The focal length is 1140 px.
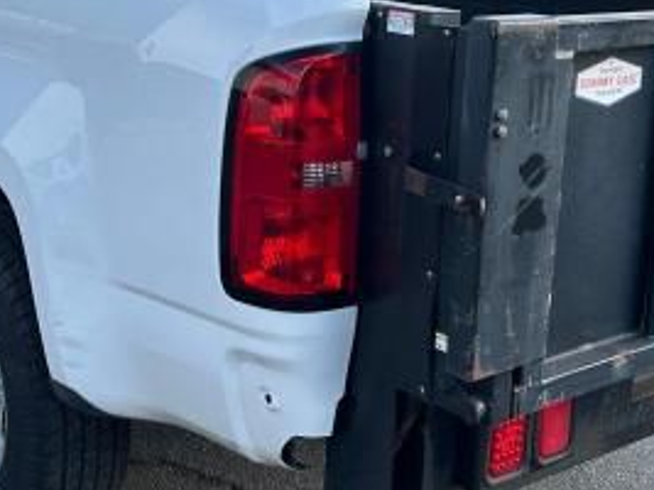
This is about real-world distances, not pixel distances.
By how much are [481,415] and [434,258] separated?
29 cm

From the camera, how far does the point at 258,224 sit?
2.12m

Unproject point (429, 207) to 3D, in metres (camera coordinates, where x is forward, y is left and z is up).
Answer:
(2.05, -0.18, 0.07)

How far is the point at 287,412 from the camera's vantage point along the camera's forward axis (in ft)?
7.30

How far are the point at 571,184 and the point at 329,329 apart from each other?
21.2 inches

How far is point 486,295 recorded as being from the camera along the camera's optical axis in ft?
6.67

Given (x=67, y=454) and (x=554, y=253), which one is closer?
(x=554, y=253)

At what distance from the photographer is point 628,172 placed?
231cm

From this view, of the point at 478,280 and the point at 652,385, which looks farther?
the point at 652,385

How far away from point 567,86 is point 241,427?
908 mm

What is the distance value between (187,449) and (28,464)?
3.13ft

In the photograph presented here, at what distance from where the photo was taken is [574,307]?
7.55ft

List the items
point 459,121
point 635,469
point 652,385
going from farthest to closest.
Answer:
point 635,469, point 652,385, point 459,121

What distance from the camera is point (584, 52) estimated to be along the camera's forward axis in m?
2.09

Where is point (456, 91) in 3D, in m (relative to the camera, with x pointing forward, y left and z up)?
(1.96, -0.22, 0.27)

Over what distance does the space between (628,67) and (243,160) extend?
0.77 metres

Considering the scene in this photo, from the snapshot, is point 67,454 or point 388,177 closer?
point 388,177

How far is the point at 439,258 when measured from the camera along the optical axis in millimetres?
2061

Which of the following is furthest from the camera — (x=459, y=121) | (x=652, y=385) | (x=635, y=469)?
(x=635, y=469)

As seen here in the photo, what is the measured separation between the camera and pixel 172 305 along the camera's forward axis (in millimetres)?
2301

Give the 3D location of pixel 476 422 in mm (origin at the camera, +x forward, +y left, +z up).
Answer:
(2097, -266, -313)

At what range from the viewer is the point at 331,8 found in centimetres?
203

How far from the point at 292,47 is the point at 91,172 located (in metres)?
0.61
